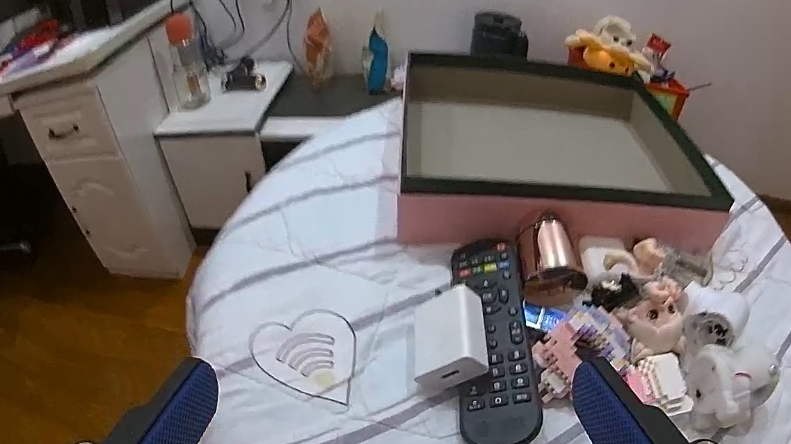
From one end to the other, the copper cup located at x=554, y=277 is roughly 59 millimeters.
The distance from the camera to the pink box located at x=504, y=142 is 407 millimeters.
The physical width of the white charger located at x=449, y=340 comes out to 41 millimeters.
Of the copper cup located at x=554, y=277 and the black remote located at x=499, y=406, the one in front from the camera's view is the black remote.
